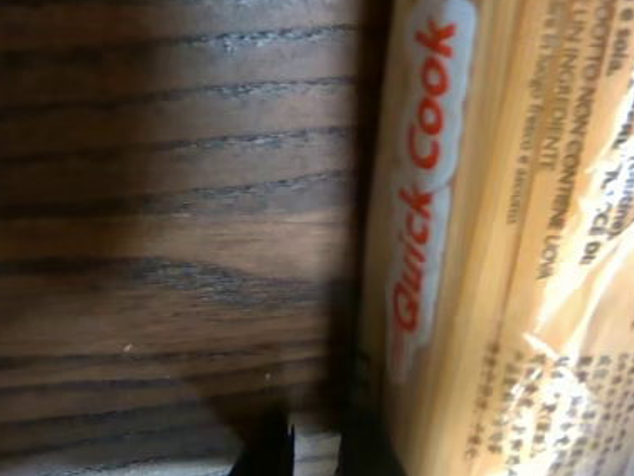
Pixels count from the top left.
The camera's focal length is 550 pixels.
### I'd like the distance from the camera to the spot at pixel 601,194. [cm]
about 6.7 centimetres

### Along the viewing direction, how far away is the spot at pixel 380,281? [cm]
about 7.8 centimetres

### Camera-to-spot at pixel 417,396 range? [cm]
about 7.7 centimetres

